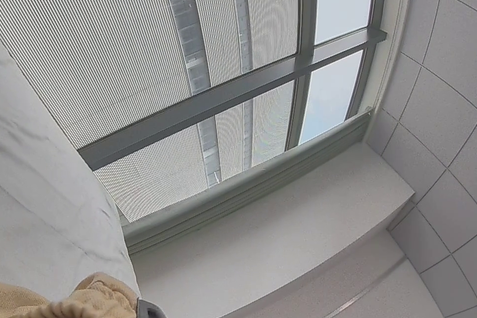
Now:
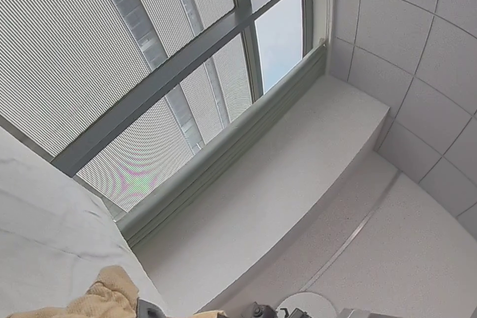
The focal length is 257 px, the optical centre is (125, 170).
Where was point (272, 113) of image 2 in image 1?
[301, 165]
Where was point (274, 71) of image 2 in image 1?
[314, 125]
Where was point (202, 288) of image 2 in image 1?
[184, 315]
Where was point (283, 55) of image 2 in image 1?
[326, 112]
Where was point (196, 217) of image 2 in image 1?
[198, 245]
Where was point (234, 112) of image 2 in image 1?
[260, 155]
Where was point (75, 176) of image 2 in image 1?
[93, 173]
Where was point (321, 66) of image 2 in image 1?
[361, 133]
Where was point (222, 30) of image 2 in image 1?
[277, 72]
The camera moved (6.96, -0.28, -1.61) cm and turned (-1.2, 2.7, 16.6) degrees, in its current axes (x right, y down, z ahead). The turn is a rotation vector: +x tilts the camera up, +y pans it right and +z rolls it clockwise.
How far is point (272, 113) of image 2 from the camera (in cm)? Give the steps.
Same point in image 1: (301, 165)
Lens distortion: too large to triangulate
Estimated depth ≈ 212.6 cm
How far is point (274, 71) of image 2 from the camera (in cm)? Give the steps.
Same point in image 1: (314, 125)
Lens distortion: too large to triangulate
Estimated depth ≈ 209.3 cm
